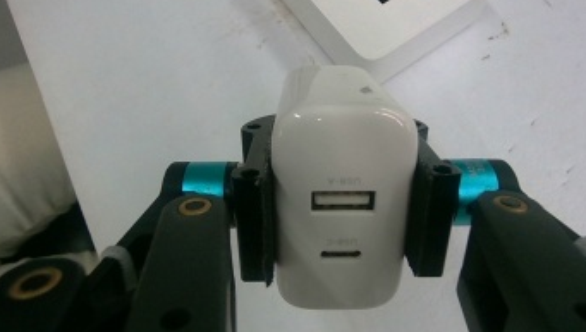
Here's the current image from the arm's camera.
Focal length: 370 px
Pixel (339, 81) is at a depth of 99mm.
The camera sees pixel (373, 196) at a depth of 88mm.
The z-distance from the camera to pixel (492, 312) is 69mm.
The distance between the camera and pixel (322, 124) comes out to 82mm.
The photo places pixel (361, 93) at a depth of 90mm.
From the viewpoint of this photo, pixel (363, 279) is 97mm away.
